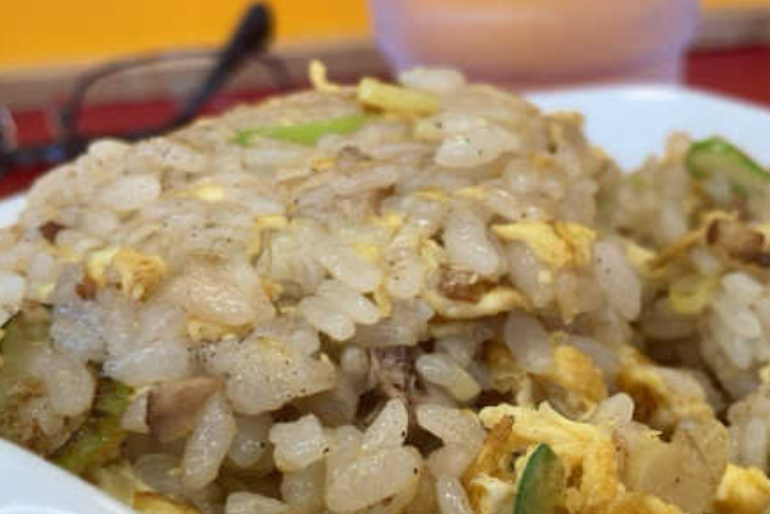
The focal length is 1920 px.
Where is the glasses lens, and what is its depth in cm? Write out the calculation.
Location: (168, 94)
Edge pixels: (80, 110), (283, 71)
Apparent span = sqrt((283 - 80)^2 + (110 - 71)^2) = 207 px
Actual span: about 4.7 cm
Depth = focal length * actual span / apparent span = 1920 * 4.7 / 207 = 43.6 cm
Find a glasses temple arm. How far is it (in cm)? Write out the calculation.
Location: (232, 57)
Edge pixels: (179, 124), (269, 9)
Apparent span = sqrt((269 - 179)^2 + (124 - 9)^2) = 146 px
Actual span: about 3.3 cm
Depth = focal length * actual span / apparent span = 1920 * 3.3 / 146 = 43.4 cm
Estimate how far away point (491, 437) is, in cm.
20.5
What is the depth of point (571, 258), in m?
0.218
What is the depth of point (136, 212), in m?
0.219
